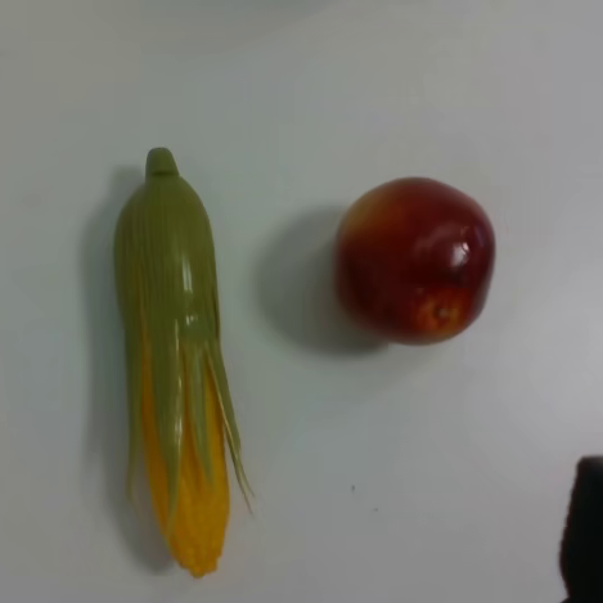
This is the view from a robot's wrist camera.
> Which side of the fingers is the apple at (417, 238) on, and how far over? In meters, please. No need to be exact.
Should be 0.08 meters to the right.
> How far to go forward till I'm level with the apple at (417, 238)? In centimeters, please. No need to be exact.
22 centimeters along the approach axis.
